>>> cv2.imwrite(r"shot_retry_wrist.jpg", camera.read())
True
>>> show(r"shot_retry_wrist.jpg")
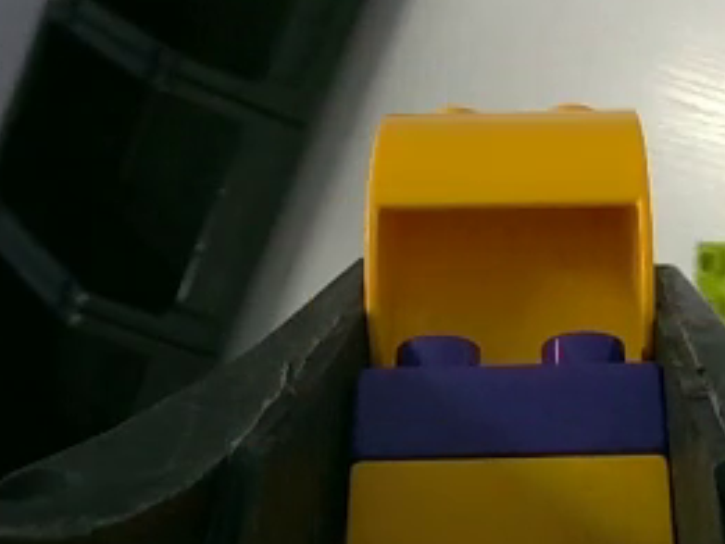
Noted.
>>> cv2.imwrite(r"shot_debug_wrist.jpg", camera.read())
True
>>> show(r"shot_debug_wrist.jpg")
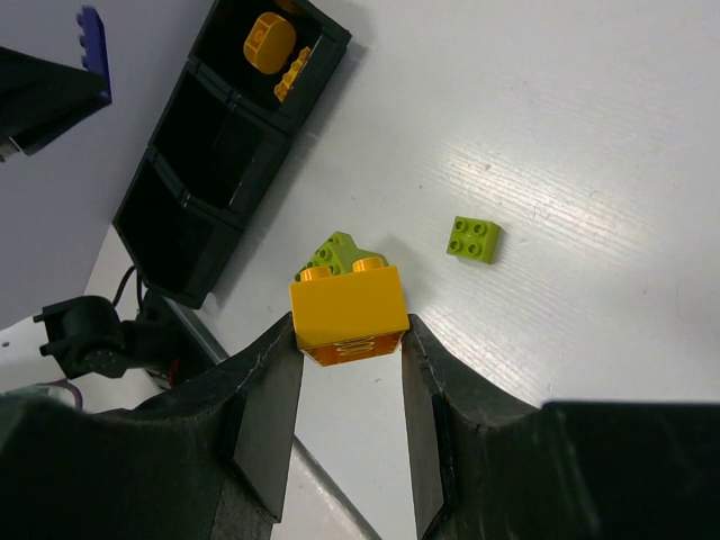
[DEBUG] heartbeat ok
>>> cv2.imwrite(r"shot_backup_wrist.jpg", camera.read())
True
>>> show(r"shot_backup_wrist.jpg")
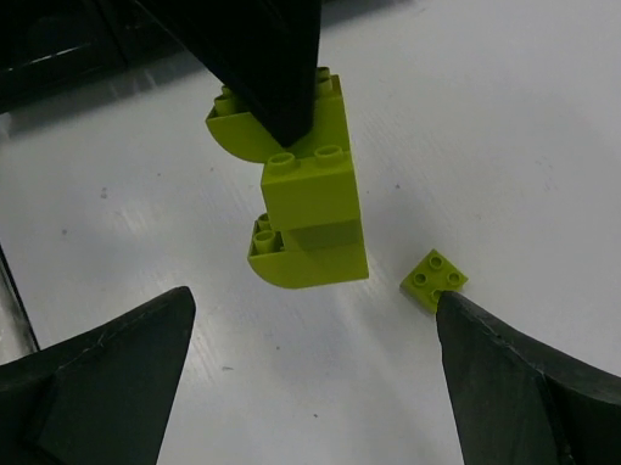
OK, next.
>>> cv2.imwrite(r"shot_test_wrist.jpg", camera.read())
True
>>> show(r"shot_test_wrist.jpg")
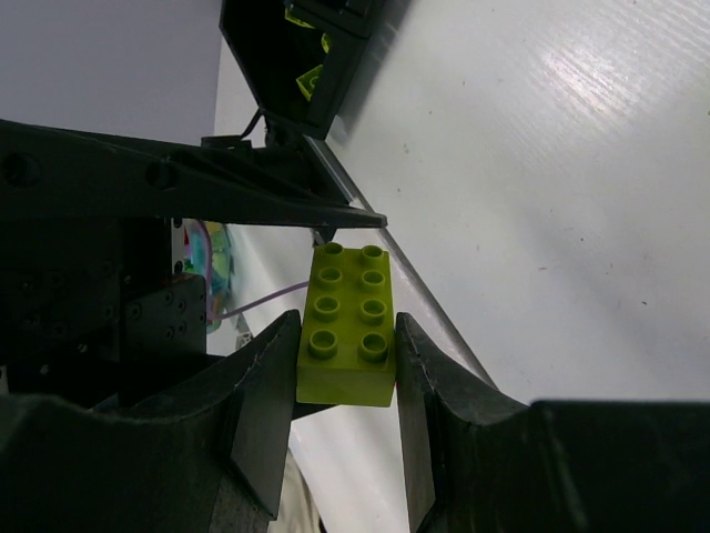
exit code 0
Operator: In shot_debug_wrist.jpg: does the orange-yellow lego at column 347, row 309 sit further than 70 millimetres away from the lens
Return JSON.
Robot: {"estimate": true}
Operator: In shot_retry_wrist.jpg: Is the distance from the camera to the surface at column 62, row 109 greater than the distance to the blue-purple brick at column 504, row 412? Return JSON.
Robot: {"estimate": true}
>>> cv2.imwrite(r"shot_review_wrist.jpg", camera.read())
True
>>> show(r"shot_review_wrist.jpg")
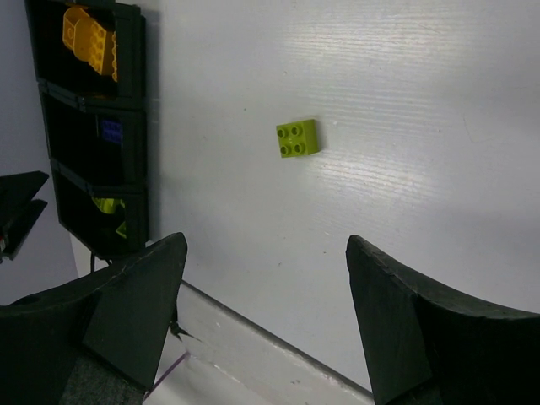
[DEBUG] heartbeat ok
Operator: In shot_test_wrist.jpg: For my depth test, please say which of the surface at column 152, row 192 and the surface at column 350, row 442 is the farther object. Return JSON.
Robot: {"estimate": "surface at column 350, row 442"}
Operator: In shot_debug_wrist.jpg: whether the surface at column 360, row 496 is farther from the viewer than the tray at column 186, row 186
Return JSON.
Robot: {"estimate": false}
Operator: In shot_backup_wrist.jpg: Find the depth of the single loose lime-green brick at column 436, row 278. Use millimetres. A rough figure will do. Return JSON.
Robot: {"estimate_mm": 319}
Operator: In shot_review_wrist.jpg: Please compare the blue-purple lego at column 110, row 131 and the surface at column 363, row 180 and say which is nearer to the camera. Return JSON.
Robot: {"estimate": "surface at column 363, row 180"}
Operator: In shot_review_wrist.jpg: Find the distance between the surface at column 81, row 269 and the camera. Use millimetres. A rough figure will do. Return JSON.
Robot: {"estimate_mm": 795}
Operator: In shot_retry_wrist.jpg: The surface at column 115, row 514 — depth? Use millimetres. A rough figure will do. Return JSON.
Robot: {"estimate_mm": 68}
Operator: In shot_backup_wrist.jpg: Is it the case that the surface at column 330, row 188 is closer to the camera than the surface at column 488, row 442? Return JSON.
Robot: {"estimate": false}
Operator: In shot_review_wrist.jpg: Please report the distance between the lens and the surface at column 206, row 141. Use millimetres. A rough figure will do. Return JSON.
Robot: {"estimate_mm": 409}
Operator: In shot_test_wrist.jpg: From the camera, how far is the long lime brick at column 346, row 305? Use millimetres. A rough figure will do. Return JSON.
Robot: {"estimate_mm": 154}
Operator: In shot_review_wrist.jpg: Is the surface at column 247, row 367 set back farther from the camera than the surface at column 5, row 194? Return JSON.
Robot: {"estimate": true}
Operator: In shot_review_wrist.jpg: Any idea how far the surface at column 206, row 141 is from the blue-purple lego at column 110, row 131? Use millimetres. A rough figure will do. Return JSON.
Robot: {"estimate_mm": 208}
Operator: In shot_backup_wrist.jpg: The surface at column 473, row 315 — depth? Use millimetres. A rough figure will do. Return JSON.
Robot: {"estimate_mm": 114}
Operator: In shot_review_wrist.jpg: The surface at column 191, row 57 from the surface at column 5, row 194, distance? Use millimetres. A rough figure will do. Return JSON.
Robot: {"estimate_mm": 251}
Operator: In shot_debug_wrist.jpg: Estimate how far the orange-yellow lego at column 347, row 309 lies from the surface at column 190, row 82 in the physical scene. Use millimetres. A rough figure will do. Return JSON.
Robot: {"estimate_mm": 521}
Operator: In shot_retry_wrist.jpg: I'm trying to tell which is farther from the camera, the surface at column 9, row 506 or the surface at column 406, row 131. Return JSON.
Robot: {"estimate": "surface at column 406, row 131"}
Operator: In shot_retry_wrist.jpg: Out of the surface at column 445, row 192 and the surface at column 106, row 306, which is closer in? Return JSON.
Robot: {"estimate": "surface at column 445, row 192"}
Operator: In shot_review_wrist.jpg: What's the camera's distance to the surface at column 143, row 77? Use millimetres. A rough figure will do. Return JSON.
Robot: {"estimate_mm": 433}
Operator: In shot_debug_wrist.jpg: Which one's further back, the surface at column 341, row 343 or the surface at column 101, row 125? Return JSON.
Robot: {"estimate": "surface at column 101, row 125"}
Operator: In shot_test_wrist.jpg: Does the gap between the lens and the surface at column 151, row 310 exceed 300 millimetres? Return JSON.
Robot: {"estimate": false}
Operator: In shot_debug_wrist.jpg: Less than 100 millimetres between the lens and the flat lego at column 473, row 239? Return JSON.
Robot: {"estimate": false}
